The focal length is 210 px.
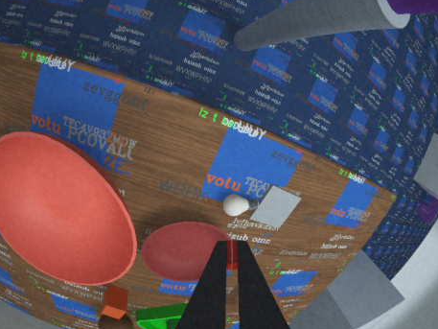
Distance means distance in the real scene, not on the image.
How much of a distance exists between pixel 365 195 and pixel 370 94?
0.99 metres

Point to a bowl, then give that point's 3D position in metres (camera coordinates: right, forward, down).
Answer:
(181,249), at (-0.047, 0.244, 0.106)

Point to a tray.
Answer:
(156, 315)

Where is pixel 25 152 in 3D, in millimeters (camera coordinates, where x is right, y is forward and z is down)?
(-188, 143, -9)

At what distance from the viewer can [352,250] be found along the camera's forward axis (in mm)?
352

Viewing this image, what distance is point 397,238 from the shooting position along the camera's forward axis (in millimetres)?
1815

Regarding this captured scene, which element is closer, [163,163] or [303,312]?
[163,163]

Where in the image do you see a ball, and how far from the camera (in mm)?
(116, 328), 247 mm

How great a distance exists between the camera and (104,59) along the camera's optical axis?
25.66 inches

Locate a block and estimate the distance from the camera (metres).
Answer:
[114, 301], 0.238 metres

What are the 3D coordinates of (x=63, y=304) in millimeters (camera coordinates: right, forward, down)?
(-313, 276, 282)

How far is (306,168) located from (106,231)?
9.40 inches

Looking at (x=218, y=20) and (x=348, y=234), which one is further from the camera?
(x=218, y=20)

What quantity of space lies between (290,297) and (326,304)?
0.65 m

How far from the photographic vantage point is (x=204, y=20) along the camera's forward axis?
66.2cm

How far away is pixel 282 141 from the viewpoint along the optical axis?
212 millimetres

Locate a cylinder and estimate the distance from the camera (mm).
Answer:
[171,325], 311 mm

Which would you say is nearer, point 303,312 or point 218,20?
point 218,20

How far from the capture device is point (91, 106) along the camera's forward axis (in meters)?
0.16

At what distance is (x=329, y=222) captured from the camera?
28.7 centimetres

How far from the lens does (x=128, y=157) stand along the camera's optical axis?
0.19 m

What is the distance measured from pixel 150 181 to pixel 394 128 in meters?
1.54

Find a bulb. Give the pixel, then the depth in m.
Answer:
(239, 204), 0.209 m
